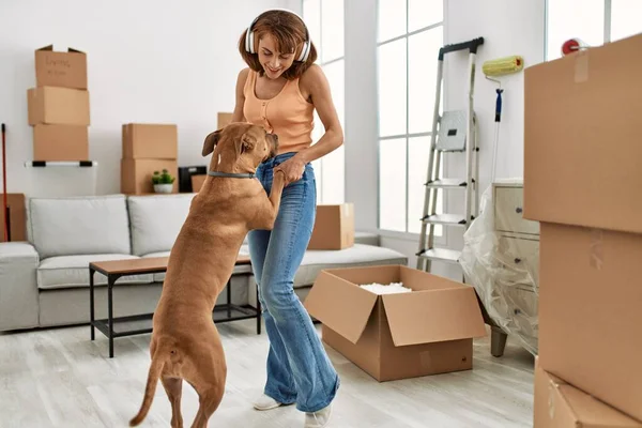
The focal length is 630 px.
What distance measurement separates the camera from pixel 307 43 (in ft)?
6.55

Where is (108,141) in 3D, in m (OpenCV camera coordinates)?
(-1.80, -0.61, 5.32)

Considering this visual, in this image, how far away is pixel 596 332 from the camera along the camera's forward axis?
1.33 m

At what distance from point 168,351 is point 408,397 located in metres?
1.19

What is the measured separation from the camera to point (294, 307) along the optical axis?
2.04m

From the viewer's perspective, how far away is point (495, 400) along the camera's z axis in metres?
2.44

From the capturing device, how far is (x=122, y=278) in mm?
3697

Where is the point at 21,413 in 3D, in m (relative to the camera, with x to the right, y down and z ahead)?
(-1.11, 0.74, 2.33)

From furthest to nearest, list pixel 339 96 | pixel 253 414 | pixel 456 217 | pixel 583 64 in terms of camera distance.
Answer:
pixel 339 96, pixel 456 217, pixel 253 414, pixel 583 64

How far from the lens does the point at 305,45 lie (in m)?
1.98

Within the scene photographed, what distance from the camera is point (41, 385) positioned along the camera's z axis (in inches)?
104

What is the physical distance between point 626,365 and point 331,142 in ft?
3.63

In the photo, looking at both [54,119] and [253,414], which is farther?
[54,119]

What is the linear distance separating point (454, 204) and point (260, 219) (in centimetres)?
233

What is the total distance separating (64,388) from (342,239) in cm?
207

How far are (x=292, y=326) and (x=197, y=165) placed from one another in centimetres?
384

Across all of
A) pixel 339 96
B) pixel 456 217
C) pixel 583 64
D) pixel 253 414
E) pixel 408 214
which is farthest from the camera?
pixel 339 96

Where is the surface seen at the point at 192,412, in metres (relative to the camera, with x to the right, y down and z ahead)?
(-0.48, 0.73, 2.33)

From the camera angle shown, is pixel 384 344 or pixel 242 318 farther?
pixel 242 318

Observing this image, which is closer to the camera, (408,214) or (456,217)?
(456,217)

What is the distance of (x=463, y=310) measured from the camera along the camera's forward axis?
2758 mm

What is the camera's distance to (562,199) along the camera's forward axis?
140 centimetres

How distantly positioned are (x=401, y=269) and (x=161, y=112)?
119 inches
